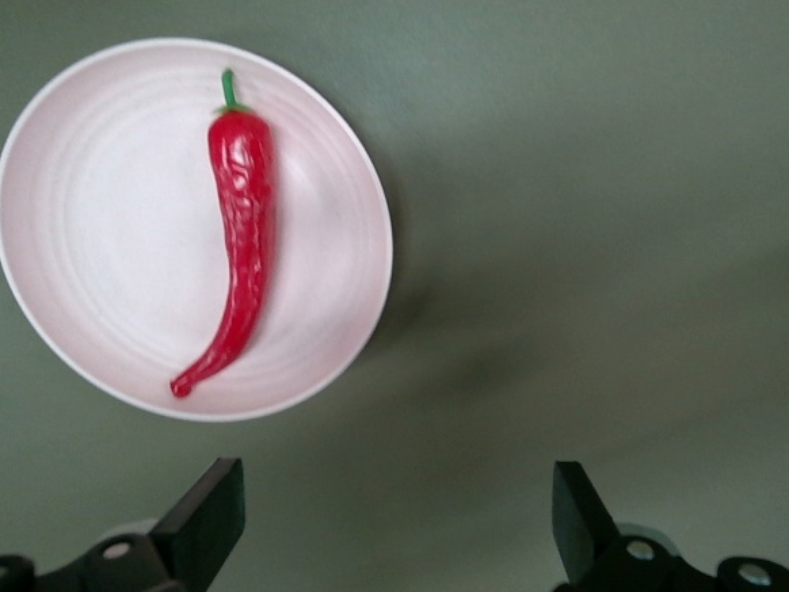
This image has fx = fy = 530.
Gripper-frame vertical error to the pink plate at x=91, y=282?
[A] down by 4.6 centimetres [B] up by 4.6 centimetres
B
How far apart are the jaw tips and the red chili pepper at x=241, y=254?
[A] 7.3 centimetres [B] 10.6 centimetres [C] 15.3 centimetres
C
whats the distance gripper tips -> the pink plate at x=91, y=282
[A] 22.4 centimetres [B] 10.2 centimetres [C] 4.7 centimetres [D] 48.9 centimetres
A
